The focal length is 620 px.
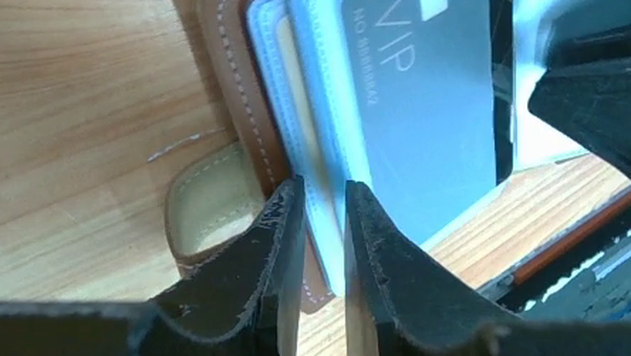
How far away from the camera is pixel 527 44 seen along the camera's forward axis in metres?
0.160

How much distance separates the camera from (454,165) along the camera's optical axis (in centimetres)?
17.2

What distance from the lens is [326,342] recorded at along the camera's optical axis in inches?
8.13

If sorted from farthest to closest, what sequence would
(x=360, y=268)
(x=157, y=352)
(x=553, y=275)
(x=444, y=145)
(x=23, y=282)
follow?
(x=553, y=275) → (x=444, y=145) → (x=23, y=282) → (x=360, y=268) → (x=157, y=352)

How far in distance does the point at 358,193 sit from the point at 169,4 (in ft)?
0.182

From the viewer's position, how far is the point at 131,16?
119 mm

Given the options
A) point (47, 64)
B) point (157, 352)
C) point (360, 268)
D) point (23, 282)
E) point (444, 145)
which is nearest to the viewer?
point (157, 352)

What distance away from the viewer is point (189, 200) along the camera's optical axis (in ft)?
0.486

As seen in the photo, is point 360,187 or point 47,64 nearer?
point 47,64

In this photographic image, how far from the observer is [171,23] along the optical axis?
0.407 feet

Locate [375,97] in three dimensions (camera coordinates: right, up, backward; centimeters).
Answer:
(1.4, 1.9, -14.3)

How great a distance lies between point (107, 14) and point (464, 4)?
81 mm

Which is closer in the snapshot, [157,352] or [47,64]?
[157,352]

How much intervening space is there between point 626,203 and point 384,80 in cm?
20.6

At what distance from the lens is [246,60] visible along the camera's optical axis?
0.127 m

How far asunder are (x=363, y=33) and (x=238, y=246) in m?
0.056

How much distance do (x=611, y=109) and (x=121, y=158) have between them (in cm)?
11.8

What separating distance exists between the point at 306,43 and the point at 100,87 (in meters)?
0.043

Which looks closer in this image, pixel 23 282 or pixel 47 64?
pixel 47 64

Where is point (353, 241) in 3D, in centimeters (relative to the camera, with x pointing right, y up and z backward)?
(0.7, -1.1, -11.0)

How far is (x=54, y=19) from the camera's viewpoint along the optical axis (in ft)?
0.366

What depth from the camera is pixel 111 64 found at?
0.399 feet

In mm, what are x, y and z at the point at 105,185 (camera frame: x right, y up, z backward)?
(-45, -1, -135)
